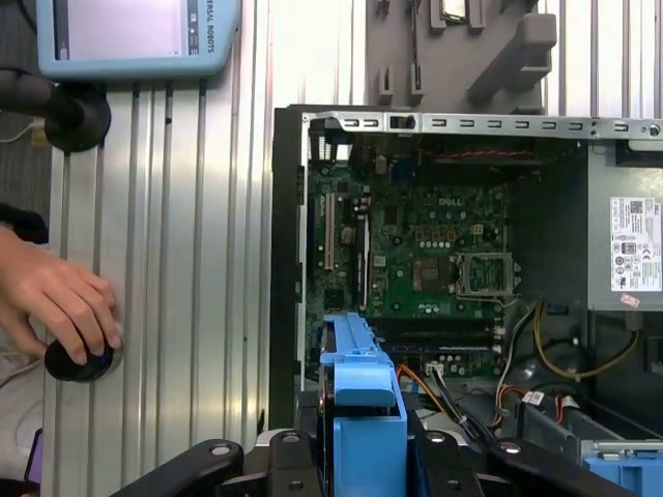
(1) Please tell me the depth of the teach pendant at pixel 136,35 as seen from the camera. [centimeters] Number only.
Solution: 46.4
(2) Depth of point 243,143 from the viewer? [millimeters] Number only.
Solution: 493
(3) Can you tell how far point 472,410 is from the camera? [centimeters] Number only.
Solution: 46.7
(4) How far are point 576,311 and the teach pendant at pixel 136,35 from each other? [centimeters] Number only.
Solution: 60.4
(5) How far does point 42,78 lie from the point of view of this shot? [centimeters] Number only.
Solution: 46.4
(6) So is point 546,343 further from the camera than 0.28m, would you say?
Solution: Yes.
